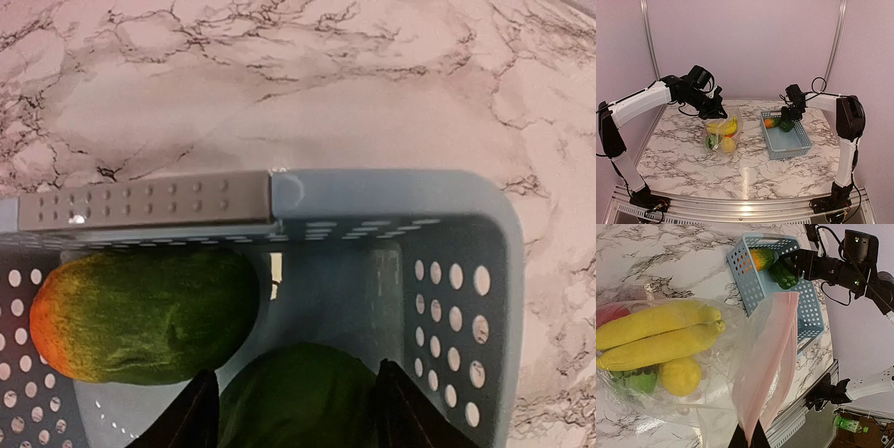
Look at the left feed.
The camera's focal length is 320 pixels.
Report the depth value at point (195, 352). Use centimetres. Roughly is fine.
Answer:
Roughly 10 centimetres from the viewpoint.
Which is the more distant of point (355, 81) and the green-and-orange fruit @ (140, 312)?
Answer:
The farther one is point (355, 81).
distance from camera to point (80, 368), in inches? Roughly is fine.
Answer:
It's 4 inches away.
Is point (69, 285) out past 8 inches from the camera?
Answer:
No.
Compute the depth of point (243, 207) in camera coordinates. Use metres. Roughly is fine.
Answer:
0.07 metres or so.
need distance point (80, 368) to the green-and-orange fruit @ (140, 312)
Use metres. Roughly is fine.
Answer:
Roughly 0.04 metres in a straight line.
